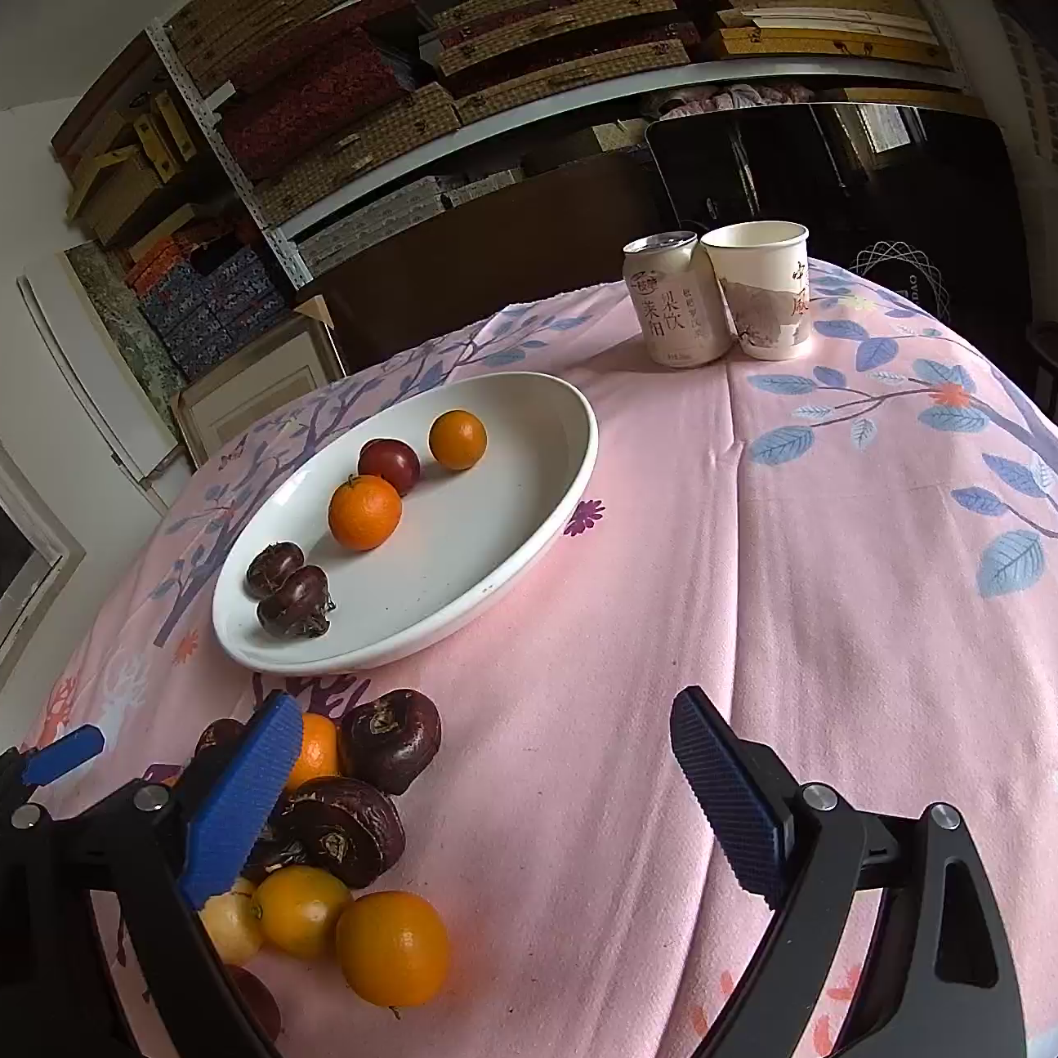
The horizontal direction the paper cup must move in the image to reach the dark fruit @ (387, 735) is left.
In order to be centred horizontally, the small orange @ (364, 511) would have to be shifted to the right.
Camera depth of the dark fruit @ (387, 735) relative to the small orange @ (364, 511): closer.
The way the paper cup must go, vertically in the frame, to land at the dark fruit @ (387, 735) is down.
